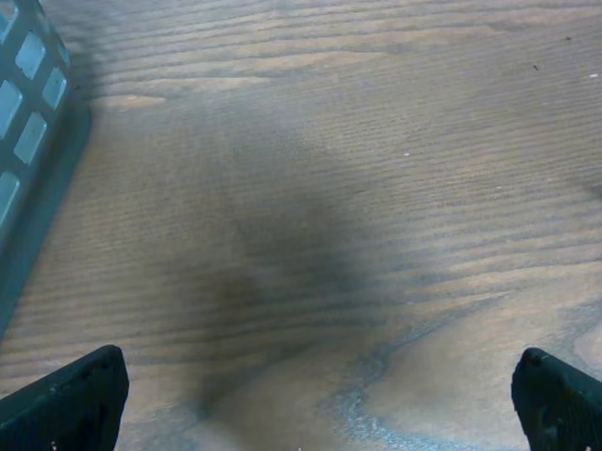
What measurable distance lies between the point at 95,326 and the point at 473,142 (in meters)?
0.247

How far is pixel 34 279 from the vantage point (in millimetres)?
238

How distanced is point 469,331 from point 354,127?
142 mm

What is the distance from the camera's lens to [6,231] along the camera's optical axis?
207 mm

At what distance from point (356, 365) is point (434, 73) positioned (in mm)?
201

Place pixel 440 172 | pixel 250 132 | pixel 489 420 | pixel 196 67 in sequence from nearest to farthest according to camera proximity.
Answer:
pixel 489 420 → pixel 440 172 → pixel 250 132 → pixel 196 67

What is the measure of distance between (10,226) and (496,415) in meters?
0.258

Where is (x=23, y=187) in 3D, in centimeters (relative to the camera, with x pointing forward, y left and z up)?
(21.4, 14.3, 2.0)

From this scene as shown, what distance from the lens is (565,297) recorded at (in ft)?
0.689

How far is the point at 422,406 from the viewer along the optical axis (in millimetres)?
195

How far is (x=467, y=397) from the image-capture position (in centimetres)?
19.5

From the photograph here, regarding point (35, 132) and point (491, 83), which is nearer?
point (35, 132)

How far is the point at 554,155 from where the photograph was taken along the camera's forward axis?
24.4cm

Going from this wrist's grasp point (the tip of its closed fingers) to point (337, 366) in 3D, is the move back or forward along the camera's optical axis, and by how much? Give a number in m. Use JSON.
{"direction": "forward", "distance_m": 0.111}

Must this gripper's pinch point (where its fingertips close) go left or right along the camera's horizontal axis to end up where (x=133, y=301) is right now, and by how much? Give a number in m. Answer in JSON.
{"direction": "left", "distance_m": 0.095}

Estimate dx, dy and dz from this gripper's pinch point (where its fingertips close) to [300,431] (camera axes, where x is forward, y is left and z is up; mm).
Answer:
(100, 3, -65)

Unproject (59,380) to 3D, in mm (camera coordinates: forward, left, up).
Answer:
(79, 46, -30)

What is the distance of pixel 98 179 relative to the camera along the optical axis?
0.263 meters

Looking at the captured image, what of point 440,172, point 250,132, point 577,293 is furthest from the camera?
point 250,132

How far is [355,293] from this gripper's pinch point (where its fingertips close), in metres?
0.128

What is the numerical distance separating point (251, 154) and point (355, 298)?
0.113 meters

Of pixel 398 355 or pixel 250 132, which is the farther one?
pixel 250 132

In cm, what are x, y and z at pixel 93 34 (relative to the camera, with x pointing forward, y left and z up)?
(31.7, 15.9, 14.7)

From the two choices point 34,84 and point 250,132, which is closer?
point 34,84

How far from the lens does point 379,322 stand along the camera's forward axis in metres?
0.213

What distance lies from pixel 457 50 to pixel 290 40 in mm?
120

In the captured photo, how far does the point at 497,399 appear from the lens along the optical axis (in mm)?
194
